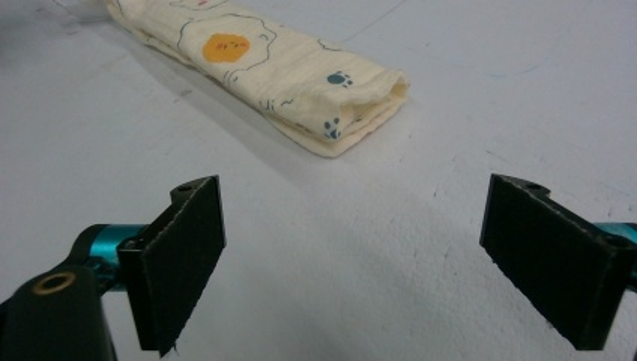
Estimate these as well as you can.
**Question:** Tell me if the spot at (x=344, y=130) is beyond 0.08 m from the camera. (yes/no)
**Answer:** Yes

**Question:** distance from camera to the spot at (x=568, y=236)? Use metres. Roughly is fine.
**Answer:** 0.07 m

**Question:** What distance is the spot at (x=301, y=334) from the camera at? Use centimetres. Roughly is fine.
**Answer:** 13 cm

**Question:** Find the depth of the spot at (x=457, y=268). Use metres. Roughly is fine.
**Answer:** 0.14 m

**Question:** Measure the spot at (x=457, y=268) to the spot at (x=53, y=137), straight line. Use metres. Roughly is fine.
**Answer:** 0.27 m

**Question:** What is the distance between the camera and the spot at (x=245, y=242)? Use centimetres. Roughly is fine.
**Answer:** 16 cm

